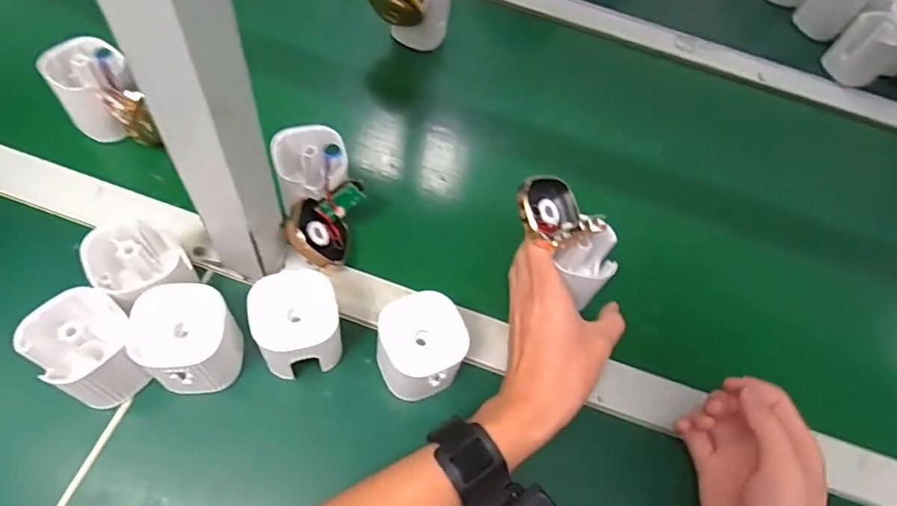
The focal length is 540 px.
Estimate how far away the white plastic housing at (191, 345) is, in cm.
35.5
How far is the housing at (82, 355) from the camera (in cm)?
34.4
